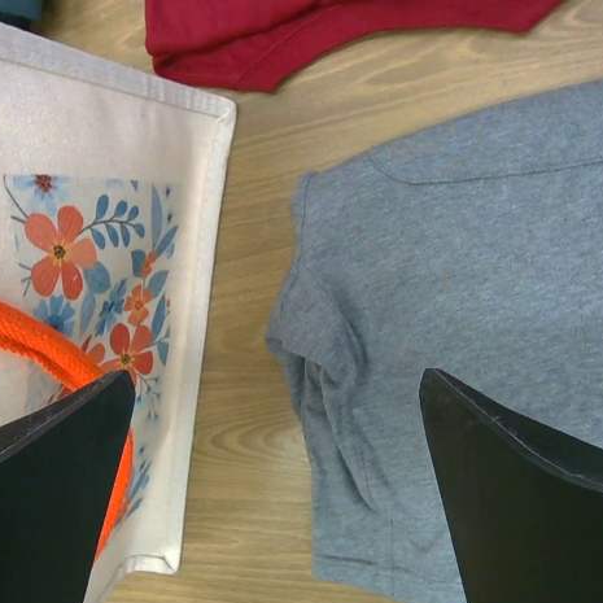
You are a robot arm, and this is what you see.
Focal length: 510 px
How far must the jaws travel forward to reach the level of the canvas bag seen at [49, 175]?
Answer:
9.6cm
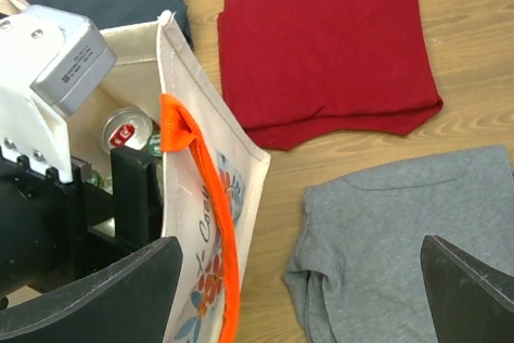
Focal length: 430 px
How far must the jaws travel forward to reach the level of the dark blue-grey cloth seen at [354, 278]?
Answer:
13.7cm
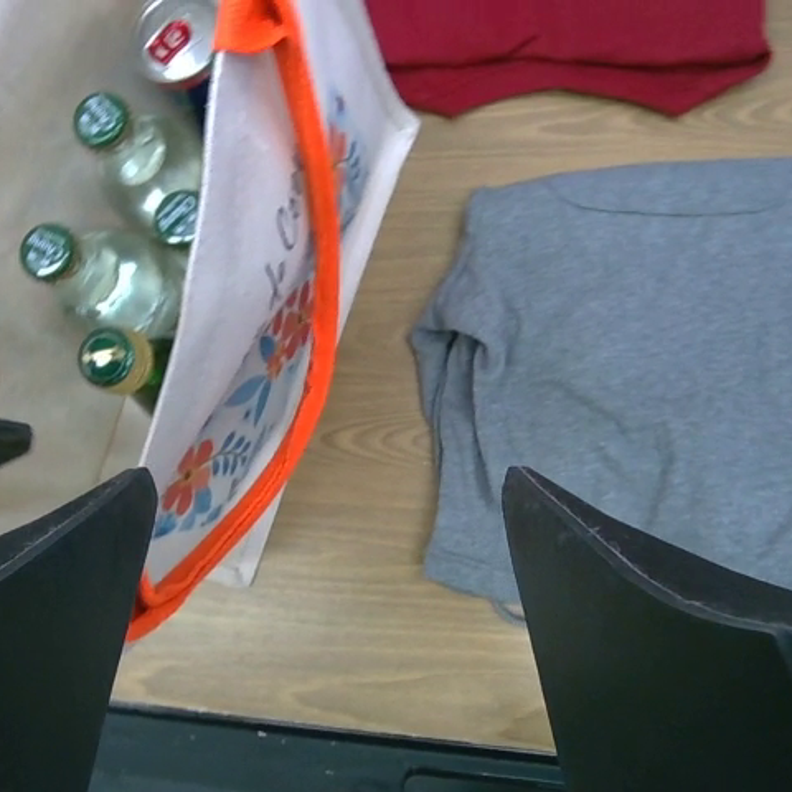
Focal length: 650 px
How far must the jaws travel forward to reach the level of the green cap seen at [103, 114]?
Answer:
21.1cm
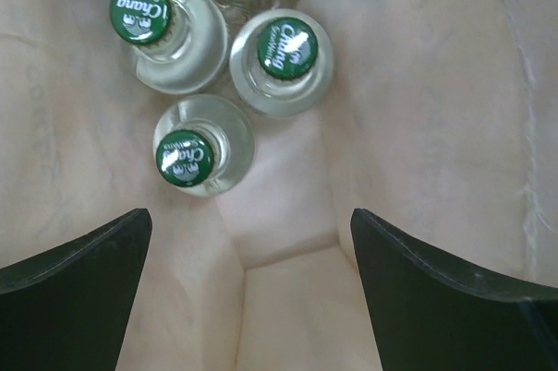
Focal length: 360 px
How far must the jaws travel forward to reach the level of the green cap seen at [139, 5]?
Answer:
7.1cm
